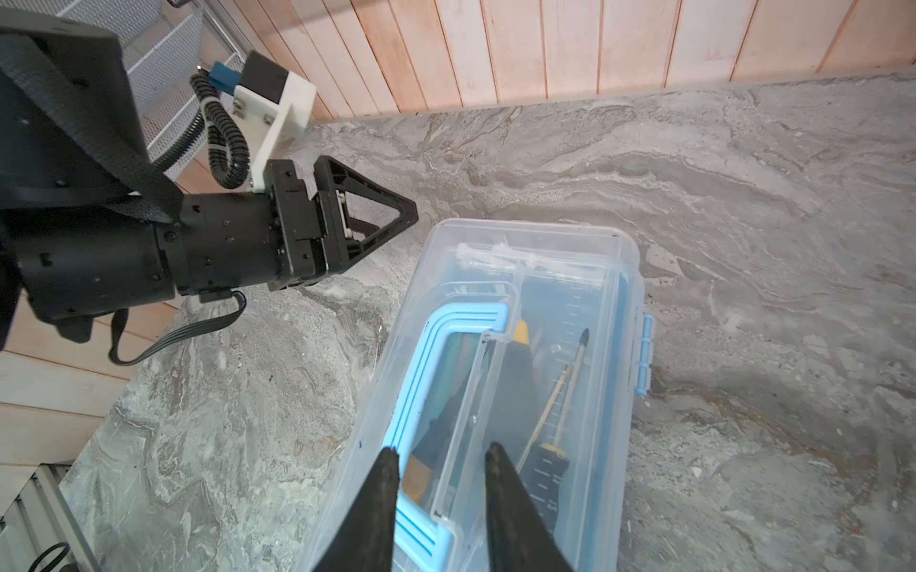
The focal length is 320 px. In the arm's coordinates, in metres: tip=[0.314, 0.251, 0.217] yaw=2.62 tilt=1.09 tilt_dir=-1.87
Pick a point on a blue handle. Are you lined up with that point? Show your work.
Blue handle: at (465, 317)
Spot straight below the gripper: (532, 487)
Offset right in the picture ≈ -0.008 m
Offset up in the picture ≈ 0.081 m
Picture right, in the arm's axes = (cos(yaw), sin(yaw)) = (cos(2.62), sin(2.62)) = (-0.867, 0.498)
Picture up, in the arm's axes = (-sin(yaw), cos(yaw)) = (-0.498, -0.867)
Move = offset right × picture right + offset up × picture up = -0.008 × (-0.867, 0.498) + 0.081 × (-0.498, -0.867) = (-0.033, -0.074) m
Target = tip + move = (0.314, 0.251) + (-0.033, -0.074) = (0.281, 0.177) m
Distance to move = √((-0.033)² + (-0.074)²) = 0.081 m
Lined up (within 0.02 m)? 0.081 ≥ 0.02, so no
